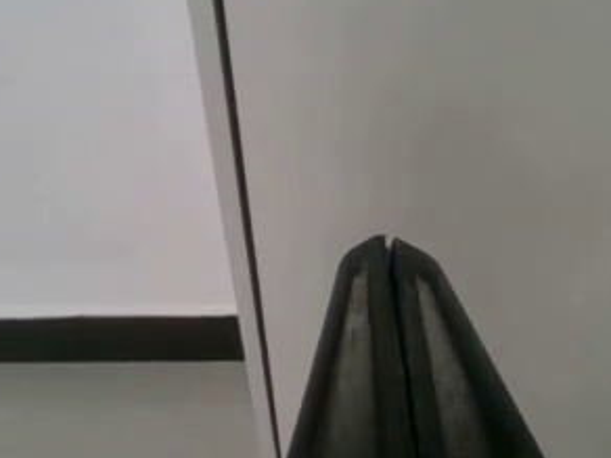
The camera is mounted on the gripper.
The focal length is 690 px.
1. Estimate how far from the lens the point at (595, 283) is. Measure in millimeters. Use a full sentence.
From the viewpoint of this photo, the point at (595, 283) is 299 mm away.
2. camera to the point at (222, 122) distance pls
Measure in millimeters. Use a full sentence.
The point at (222, 122) appears at a camera distance of 249 mm.
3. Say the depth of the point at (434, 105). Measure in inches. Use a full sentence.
The estimated depth of the point at (434, 105) from the camera is 9.7 in.
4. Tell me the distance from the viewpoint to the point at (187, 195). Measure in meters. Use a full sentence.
The range from the camera to the point at (187, 195) is 0.595 m.
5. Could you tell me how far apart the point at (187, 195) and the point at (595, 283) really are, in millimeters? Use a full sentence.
The direct distance between the point at (187, 195) and the point at (595, 283) works out to 377 mm.
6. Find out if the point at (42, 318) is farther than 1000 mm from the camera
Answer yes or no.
no
